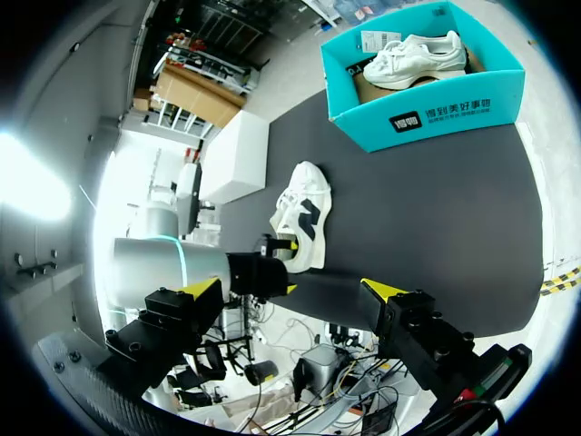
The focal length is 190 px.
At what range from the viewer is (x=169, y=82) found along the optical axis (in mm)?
2180

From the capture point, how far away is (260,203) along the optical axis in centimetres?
71.4

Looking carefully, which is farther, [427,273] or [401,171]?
[401,171]

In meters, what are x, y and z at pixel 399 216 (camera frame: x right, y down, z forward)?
(0.219, 0.004, 0.348)

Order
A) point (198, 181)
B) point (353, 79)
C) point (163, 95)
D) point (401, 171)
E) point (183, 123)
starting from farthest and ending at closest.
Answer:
1. point (183, 123)
2. point (163, 95)
3. point (198, 181)
4. point (353, 79)
5. point (401, 171)

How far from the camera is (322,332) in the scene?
1120 mm

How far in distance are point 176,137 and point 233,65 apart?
101.22 inches

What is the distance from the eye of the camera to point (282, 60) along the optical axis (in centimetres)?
236.5

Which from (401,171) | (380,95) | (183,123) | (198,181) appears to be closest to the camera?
(401,171)

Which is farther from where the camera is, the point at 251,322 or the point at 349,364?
the point at 251,322

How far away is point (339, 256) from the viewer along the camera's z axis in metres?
0.440

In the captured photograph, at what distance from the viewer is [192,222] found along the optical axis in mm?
1604

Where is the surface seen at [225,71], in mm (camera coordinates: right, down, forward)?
(-1176, -2539, 2566)

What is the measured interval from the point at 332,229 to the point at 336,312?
0.207m

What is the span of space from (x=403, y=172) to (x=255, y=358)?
7.800 ft

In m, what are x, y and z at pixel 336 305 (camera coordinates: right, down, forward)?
(0.108, 0.221, 0.421)

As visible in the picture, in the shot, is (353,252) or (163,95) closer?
(353,252)

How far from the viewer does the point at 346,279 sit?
416mm

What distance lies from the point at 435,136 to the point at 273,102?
8.131 ft

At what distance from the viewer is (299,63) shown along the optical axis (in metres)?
2.026

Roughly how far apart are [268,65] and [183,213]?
2.931 metres

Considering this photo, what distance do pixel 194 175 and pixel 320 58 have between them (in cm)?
197.3

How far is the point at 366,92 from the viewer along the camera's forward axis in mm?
417
